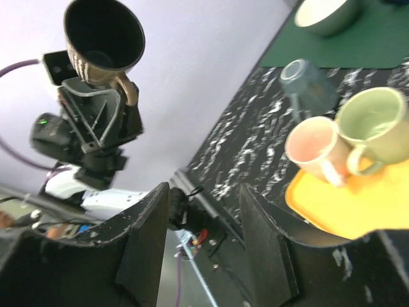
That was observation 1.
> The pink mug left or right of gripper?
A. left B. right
B
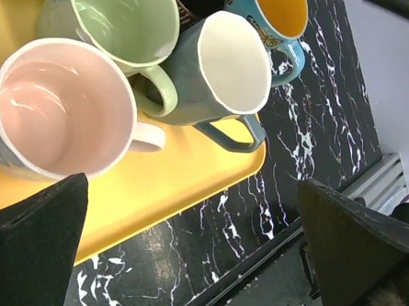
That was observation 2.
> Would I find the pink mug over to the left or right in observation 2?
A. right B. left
B
